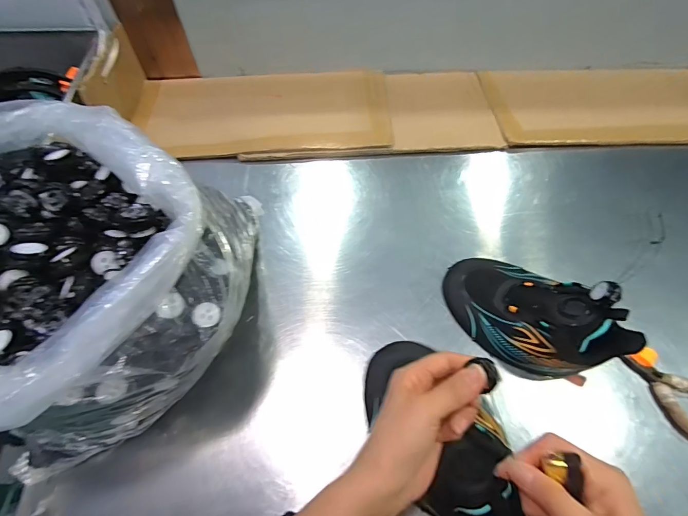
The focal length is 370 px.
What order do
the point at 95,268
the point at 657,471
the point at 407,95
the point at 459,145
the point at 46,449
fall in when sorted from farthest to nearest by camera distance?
the point at 407,95, the point at 459,145, the point at 657,471, the point at 46,449, the point at 95,268

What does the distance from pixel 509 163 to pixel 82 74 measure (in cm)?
66.1

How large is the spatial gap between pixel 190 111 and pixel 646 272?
2.347ft

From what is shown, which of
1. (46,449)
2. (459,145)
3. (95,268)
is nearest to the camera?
(95,268)

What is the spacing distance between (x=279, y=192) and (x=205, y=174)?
112 mm

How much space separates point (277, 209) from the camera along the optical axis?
55.0cm

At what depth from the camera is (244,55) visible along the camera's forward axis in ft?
2.328

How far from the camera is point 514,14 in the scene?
0.908 m

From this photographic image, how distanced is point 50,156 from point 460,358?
0.408 metres

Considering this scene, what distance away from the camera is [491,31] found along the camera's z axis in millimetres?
949

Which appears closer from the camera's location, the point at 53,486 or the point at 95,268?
the point at 95,268

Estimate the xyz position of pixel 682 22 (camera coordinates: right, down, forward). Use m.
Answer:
(0.692, -0.481, 0.755)

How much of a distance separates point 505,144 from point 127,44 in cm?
67.3

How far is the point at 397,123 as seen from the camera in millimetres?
633

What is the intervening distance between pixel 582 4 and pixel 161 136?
951 mm

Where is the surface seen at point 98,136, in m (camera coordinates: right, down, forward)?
(-0.204, -0.101, 0.308)

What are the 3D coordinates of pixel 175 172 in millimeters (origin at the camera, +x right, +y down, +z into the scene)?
(-125, -64, 275)

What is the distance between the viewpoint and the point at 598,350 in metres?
0.371

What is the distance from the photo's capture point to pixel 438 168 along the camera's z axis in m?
0.587

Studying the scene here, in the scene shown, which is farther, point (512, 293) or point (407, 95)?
point (407, 95)

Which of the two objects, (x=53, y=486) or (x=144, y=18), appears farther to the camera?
(x=144, y=18)

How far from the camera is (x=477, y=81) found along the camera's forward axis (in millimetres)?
690

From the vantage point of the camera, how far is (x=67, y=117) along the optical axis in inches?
12.81
